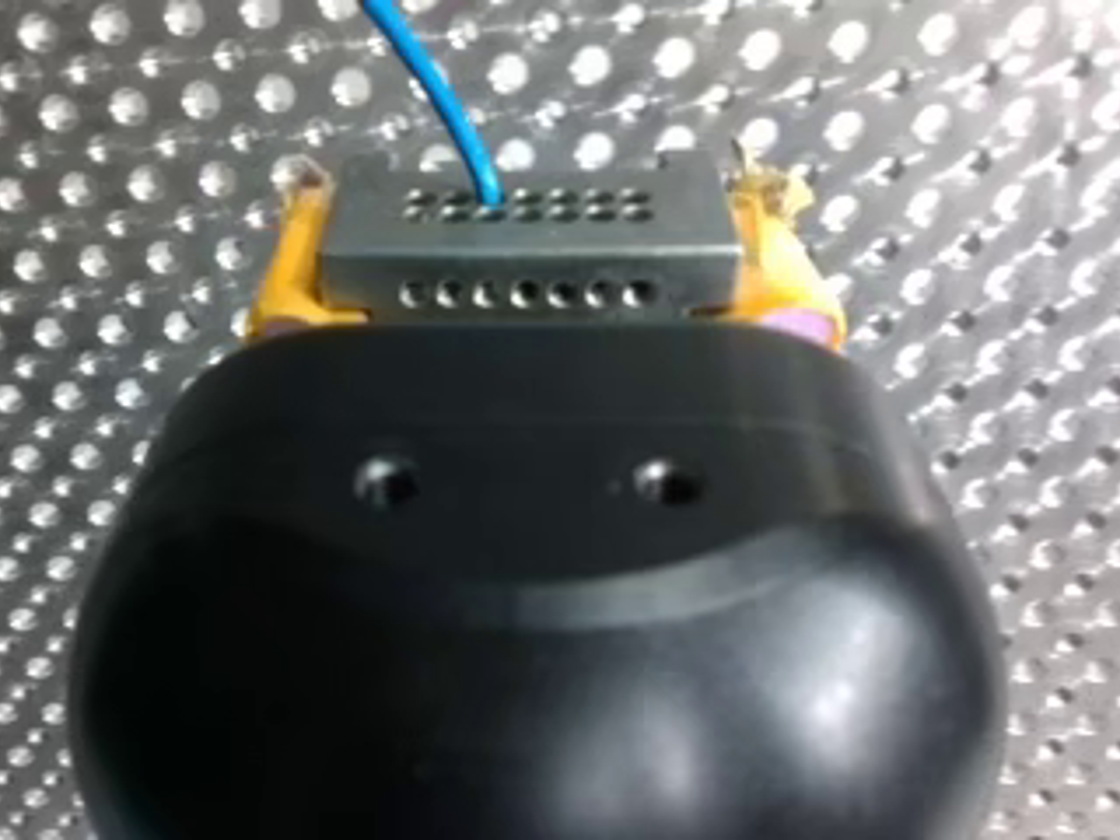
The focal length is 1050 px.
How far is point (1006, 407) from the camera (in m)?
0.28
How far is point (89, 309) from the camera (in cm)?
30.4
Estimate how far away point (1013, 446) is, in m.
0.29
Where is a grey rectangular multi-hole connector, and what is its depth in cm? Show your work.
Pixel: (607, 246)
Endpoints: (327, 238), (736, 238)
Apparent size = 736 − 327 = 409 px
Actual size ≈ 4.8 cm
Depth = focal length × actual size / apparent size = 1050 × 4.8 / 409 = 12.3 cm
